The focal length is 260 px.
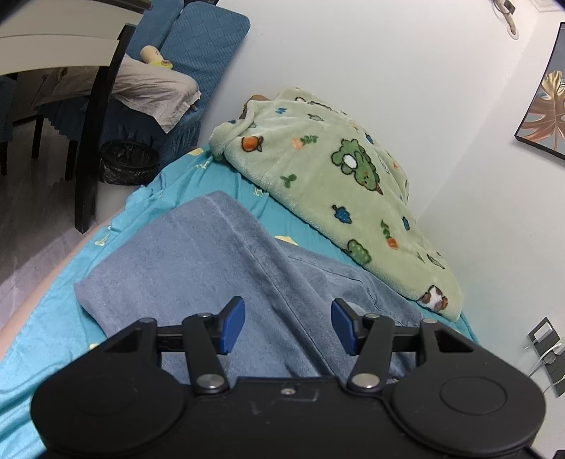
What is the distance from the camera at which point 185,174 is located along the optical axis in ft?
1.644

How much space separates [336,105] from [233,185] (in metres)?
0.760

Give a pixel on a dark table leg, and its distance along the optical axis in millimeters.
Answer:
[88,141], 521 millimeters

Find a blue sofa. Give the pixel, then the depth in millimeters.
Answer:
[198,46], 852 millimeters

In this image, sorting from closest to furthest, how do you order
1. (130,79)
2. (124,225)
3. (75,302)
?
(75,302) → (124,225) → (130,79)

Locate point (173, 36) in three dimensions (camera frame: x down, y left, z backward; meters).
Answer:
(-0.907, 0.510, -0.806)

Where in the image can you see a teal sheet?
(46, 328)

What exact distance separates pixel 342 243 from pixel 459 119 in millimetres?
1069

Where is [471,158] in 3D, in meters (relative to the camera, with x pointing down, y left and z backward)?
(-0.431, -0.939, -1.062)

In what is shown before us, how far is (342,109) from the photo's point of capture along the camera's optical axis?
3.523ft

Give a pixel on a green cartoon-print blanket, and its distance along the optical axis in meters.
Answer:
(328, 184), 0.648 meters

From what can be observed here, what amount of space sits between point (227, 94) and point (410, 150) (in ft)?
3.011

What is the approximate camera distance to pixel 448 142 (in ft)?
3.619

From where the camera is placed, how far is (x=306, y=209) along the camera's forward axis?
61.5 centimetres

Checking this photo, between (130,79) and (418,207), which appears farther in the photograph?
(418,207)

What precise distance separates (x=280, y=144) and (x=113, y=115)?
23.67 inches

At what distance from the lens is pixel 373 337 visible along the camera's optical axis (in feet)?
0.268

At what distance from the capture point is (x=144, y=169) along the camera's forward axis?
69.1 cm

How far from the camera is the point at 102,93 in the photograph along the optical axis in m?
0.452

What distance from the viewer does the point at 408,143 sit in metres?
1.131

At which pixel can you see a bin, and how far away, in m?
[127,166], 0.651 m

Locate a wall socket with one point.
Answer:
(546, 339)

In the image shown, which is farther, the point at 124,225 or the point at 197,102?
the point at 197,102
